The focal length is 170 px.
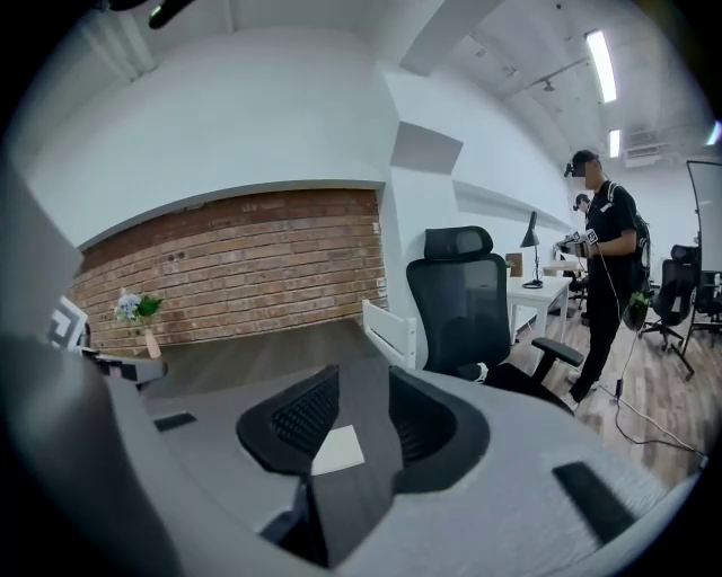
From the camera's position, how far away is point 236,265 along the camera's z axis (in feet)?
2.315

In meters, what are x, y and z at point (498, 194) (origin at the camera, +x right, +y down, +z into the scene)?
(1.050, -0.698, 1.024)

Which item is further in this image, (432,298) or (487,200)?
(487,200)

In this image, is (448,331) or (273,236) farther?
(273,236)

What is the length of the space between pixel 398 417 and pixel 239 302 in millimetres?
891

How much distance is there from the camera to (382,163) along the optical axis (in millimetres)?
738

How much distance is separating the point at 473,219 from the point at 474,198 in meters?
0.166

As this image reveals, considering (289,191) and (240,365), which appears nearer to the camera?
(240,365)

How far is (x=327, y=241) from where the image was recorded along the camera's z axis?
838 mm

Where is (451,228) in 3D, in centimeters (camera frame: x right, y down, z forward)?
(44.7, -28.1, 77.7)

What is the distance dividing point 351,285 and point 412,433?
829 mm

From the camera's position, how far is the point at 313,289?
83.2 cm

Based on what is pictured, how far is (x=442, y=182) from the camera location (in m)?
0.802

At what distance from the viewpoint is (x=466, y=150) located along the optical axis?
2.924ft

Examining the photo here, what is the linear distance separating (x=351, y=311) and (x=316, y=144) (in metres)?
0.850

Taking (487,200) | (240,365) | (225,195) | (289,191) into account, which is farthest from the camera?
(487,200)

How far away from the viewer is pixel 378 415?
0.867 ft

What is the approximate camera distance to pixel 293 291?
2.636 ft

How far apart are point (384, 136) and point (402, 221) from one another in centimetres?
44.0

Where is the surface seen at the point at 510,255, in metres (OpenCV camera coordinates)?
(1.337, -0.260, 1.246)

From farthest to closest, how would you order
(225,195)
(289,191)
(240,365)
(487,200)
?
(487,200), (289,191), (225,195), (240,365)

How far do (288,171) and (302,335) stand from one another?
71.4 cm

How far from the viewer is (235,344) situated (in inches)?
24.89
